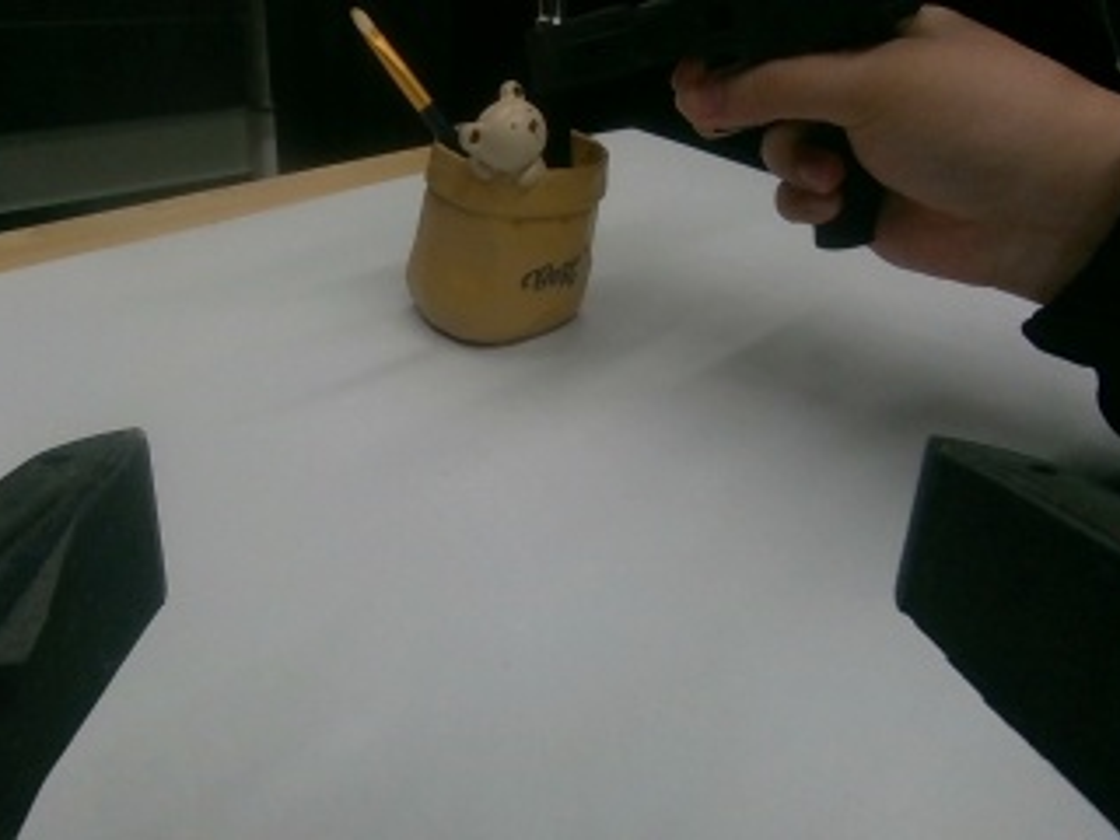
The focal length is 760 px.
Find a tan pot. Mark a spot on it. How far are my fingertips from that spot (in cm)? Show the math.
Where the fingertips would meet: pixel (521, 464), depth: about 11.2 cm
Tan pot: pixel (498, 253), depth: about 30.9 cm
Ahead = object depth - fingertip depth = 30.9 - 11.2 = 19.7 cm
Right of the fingertips: about 1.0 cm
Down from the fingertips: about -7.4 cm
Straight-line distance = sqrt(ahead^2 + right^2 + down^2) = sqrt(19.7^2 + 1.0^2 + (-7.4)^2) = 21.1 cm
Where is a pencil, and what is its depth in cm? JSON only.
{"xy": [397, 68], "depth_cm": 29.5}
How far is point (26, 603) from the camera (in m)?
0.064
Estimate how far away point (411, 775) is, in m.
0.178
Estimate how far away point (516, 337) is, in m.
0.335
